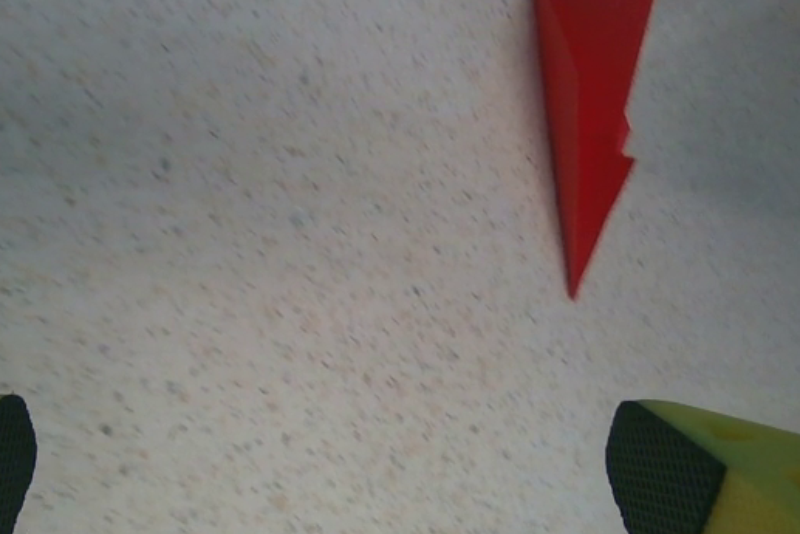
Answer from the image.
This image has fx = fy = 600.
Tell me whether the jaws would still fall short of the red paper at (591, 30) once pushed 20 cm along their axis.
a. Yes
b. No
a
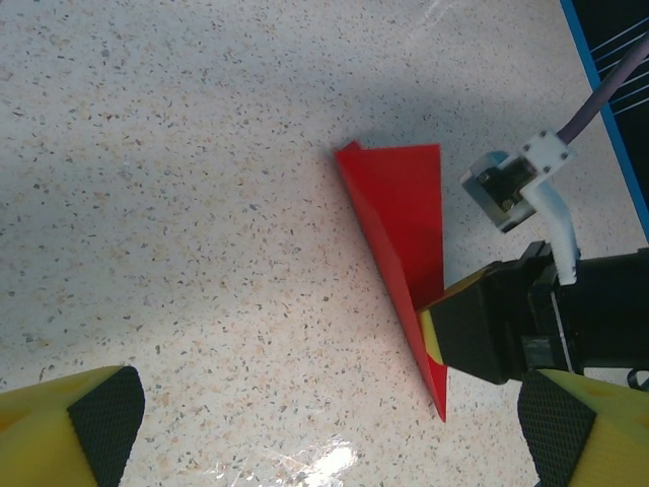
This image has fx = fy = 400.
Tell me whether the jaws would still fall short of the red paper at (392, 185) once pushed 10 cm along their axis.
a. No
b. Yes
b
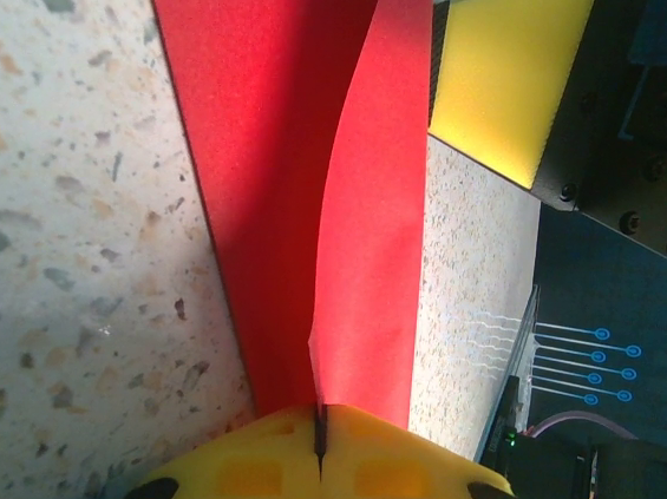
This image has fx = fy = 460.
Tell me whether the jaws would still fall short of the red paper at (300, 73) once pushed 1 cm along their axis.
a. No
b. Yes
b
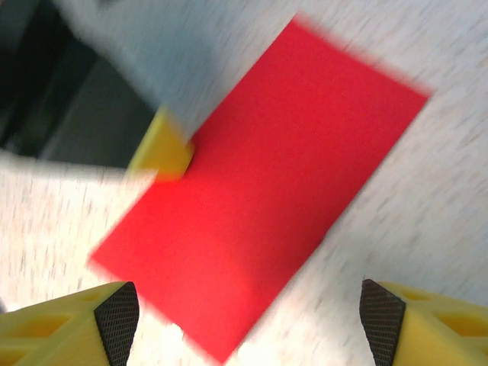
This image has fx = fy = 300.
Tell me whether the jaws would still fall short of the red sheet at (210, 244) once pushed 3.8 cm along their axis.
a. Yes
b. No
a
